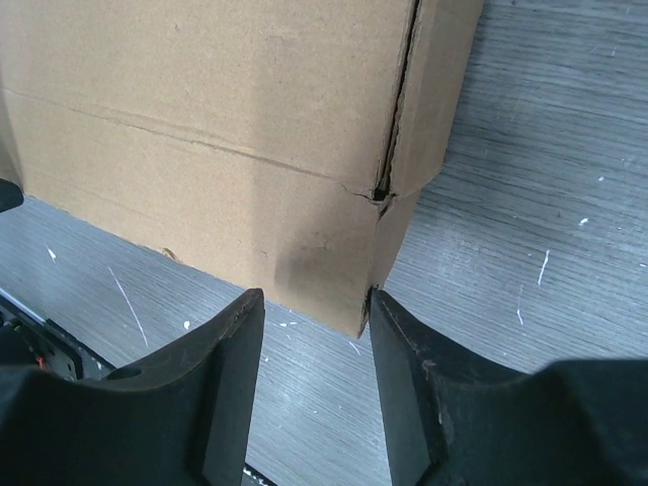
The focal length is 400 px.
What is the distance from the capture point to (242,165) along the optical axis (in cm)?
14.7

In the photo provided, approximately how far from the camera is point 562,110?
14.9 cm

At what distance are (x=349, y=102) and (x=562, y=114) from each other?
0.09 metres

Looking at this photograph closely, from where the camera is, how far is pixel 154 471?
60 millimetres

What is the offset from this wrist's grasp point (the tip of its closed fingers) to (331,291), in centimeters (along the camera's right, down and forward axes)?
(0.7, -0.2, -0.3)

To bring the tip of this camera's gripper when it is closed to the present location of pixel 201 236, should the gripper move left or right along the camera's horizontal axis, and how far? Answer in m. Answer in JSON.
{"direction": "left", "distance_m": 0.048}

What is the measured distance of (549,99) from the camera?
0.15 metres

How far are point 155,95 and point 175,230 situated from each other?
5.6cm

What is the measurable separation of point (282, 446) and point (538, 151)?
0.896 feet

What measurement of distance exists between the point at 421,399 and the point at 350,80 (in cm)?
9.0

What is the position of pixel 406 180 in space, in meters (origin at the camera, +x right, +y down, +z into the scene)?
(0.030, -0.023, 0.134)

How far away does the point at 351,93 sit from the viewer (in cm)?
11.9

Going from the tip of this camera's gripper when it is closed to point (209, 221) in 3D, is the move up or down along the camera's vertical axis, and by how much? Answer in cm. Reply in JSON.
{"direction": "up", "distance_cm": 2.9}

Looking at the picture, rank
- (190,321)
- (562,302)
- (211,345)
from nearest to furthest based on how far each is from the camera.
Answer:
(211,345) → (562,302) → (190,321)

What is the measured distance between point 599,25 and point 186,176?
0.16 m

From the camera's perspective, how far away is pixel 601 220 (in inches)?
6.07

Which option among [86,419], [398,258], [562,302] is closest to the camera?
[86,419]

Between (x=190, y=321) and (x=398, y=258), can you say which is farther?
(x=190, y=321)

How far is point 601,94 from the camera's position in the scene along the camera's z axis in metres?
0.14

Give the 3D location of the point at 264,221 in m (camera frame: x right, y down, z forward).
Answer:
(-0.020, -0.010, 0.150)

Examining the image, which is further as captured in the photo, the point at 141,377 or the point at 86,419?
the point at 141,377

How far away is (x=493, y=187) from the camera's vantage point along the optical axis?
17.0cm

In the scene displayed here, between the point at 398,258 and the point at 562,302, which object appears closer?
the point at 562,302

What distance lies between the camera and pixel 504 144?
0.533ft

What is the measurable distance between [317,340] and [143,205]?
5.22 inches

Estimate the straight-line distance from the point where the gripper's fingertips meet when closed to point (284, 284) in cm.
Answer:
1.3

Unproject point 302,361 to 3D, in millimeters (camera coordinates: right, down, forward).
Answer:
(-11, 77, 267)
